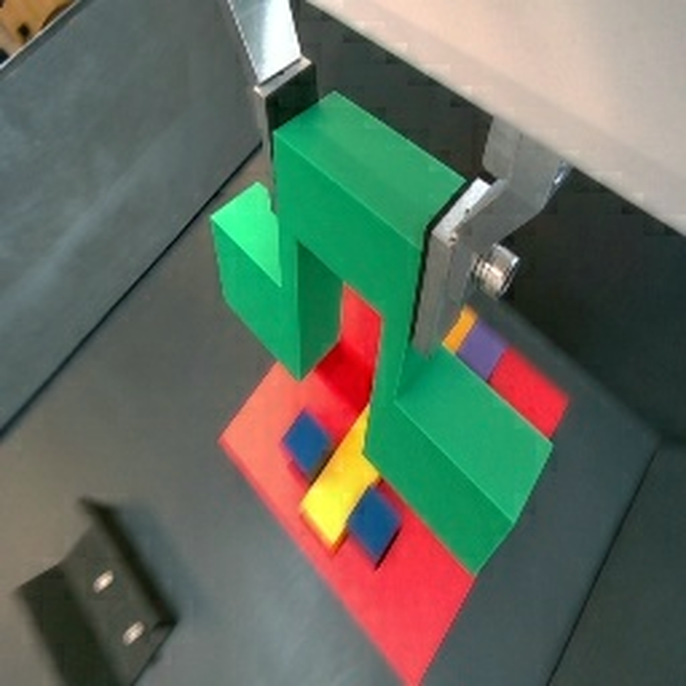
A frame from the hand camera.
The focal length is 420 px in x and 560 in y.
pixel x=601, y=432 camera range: 0.421 meters.
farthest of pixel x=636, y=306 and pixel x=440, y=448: Pixel x=636, y=306.
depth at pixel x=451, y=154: 0.419 meters.
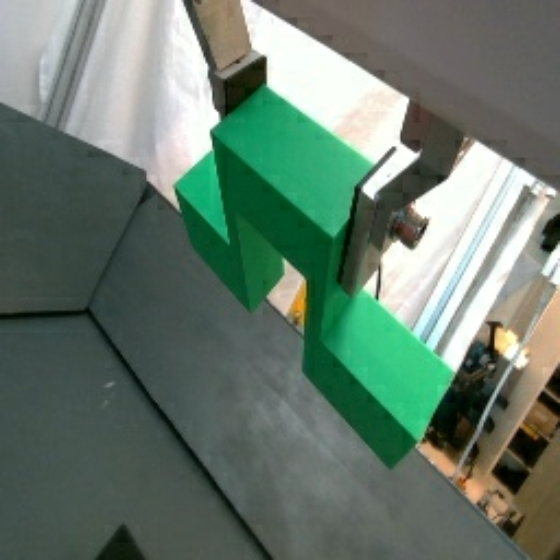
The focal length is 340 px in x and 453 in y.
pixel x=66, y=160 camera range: 0.502 meters.
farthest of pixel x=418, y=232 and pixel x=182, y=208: Pixel x=182, y=208.
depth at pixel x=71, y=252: 0.501 meters.
